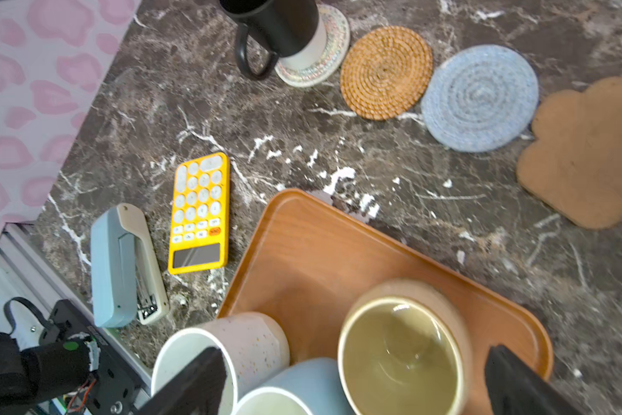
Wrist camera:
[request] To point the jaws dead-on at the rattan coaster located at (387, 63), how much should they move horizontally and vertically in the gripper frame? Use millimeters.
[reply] Aligning the claw with the rattan coaster located at (387, 63) in the tool frame takes 44 mm to the right and 70 mm up.
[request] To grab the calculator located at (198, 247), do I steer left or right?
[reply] Hmm, left.
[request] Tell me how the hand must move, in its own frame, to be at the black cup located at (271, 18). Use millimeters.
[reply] The hand-frame displacement from the fingertips to the black cup located at (271, 18) is 73 mm to the left, 108 mm up and 253 mm forward.
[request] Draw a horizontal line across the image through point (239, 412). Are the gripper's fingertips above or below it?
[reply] The gripper's fingertips appear above point (239, 412) in the image.
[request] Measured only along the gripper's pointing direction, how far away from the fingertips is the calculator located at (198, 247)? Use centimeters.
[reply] Roughly 23.1 cm ahead of the tips.
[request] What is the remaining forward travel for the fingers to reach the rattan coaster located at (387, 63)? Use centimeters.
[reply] It's 29.6 cm.
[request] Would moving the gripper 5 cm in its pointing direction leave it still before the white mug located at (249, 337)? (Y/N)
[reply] Y
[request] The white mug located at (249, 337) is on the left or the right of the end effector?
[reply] Pretty sure it's left.
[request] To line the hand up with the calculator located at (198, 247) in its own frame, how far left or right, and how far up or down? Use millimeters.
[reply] The in-plane displacement from the gripper axis to the calculator located at (198, 247) amounts to 188 mm to the left and 122 mm down.
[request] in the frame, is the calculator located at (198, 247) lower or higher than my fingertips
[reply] In the frame, the calculator located at (198, 247) appears higher than the fingertips.
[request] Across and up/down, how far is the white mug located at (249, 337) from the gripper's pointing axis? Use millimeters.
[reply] The in-plane displacement from the gripper axis to the white mug located at (249, 337) amounts to 90 mm to the left and 131 mm down.
